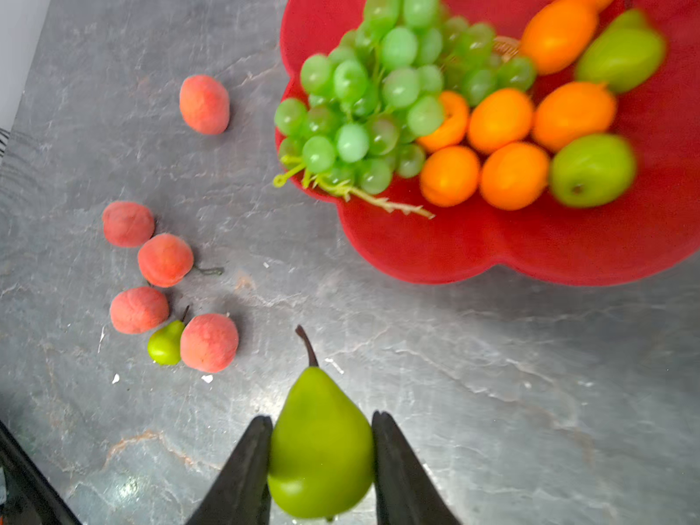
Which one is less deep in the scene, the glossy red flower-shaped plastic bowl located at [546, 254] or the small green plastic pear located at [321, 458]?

the small green plastic pear

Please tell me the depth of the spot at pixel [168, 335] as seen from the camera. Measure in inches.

9.1 inches

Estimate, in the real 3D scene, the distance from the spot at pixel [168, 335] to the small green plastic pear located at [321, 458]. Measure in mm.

211 millimetres

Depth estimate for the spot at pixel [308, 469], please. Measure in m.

0.075 metres

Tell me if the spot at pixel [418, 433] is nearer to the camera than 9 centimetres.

no

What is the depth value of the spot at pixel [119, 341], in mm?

276 millimetres

